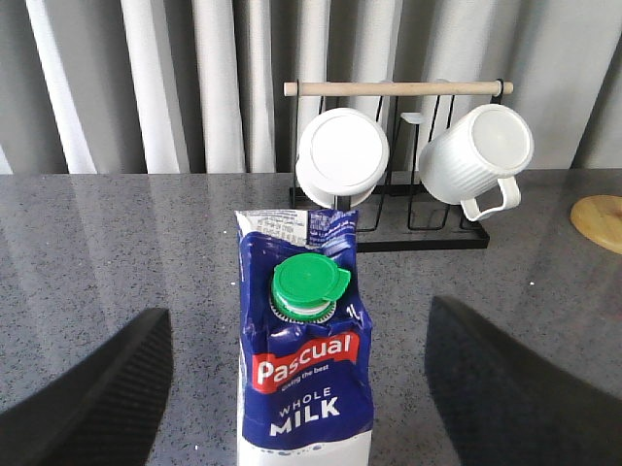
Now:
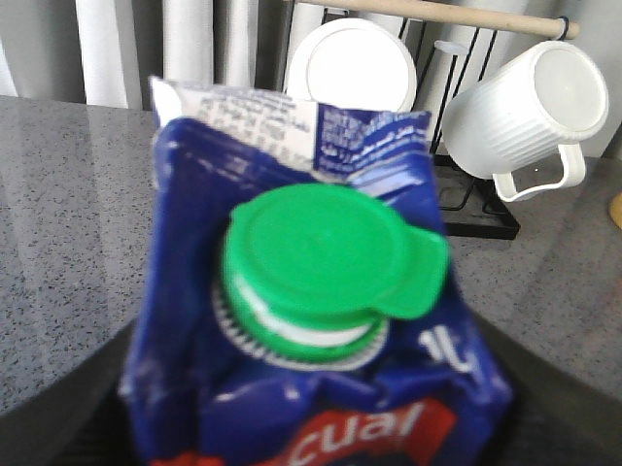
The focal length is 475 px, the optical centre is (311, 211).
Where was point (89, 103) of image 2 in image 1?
[150, 172]
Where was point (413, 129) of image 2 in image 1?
[348, 222]
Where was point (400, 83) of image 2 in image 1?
[375, 152]
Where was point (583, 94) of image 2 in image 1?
[514, 140]
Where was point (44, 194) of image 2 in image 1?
[133, 249]
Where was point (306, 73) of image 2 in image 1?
[310, 151]
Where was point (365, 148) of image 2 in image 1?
[330, 230]
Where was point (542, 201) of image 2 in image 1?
[513, 214]
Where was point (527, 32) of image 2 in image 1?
[473, 94]
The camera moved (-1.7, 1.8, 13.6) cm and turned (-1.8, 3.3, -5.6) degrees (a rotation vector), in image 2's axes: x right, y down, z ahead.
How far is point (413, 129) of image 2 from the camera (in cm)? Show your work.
In image 1: (348, 222)
Lens distortion: small
With the camera's turn undone = (348, 222) rotated by (1.8, -3.3, 5.6) degrees = (320, 209)
Disparity in x = 320 - 413 = -93 px
Pixels from centre = 320 - 311 = 9 px
Depth = (focal length * move right - pixels from centre * move ahead) / disparity = (475 * (-1.7) - 9 * 13.6) / (-93) = (-807.5 - 122.4) / (-93) = -929.9 / (-93) = 10.0 cm
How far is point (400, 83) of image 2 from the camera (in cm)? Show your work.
In image 1: (375, 152)
Lens distortion: small
With the camera's turn undone = (375, 152) rotated by (1.8, -3.3, 5.6) degrees = (354, 142)
Disparity in y = 142 - 83 = 59 px
Pixels from centre = 142 - 211 = -69 px
Depth = (focal length * move down - pixels from centre * move ahead) / disparity = (475 * 1.8 - (-69) * 13.6) / 59 = (855 - (-938.4)) / 59 = 1793.4 / 59 = 30.4 cm
